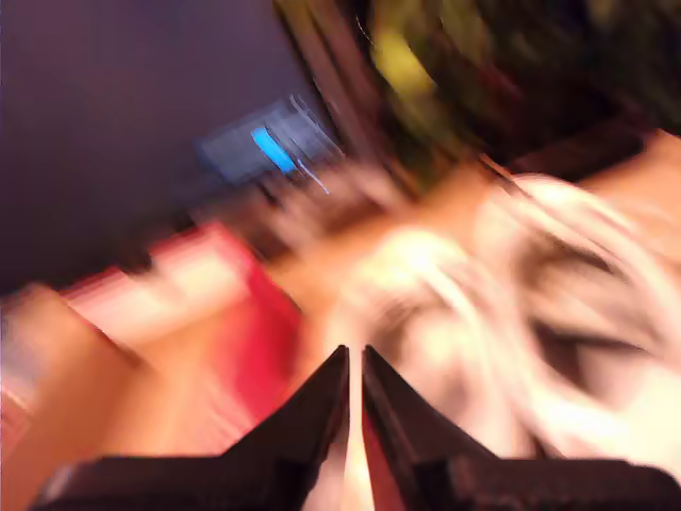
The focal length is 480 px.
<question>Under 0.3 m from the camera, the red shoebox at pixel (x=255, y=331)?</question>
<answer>No.</answer>
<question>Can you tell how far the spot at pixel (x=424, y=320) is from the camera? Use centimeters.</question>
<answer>28.1 cm, roughly.</answer>
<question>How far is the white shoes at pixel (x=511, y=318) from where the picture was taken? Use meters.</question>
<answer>About 0.235 m from the camera.</answer>
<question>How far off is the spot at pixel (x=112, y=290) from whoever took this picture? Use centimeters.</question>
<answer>Around 50.4 cm.</answer>
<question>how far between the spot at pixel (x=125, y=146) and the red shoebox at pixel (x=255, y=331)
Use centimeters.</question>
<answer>That's roughly 23.8 cm.</answer>
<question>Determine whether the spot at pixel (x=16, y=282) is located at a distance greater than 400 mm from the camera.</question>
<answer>Yes.</answer>
